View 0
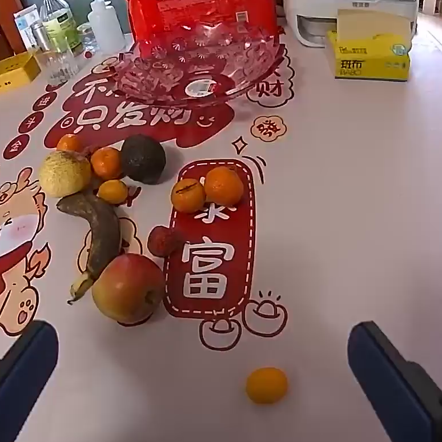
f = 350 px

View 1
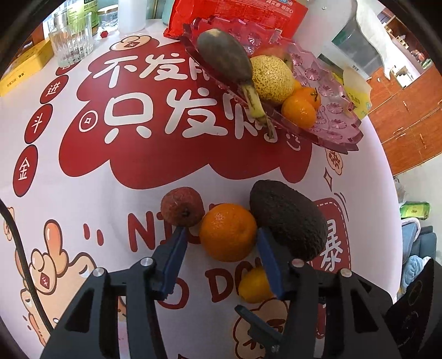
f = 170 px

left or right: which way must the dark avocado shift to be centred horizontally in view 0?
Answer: Right
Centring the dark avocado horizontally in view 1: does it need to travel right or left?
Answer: Left
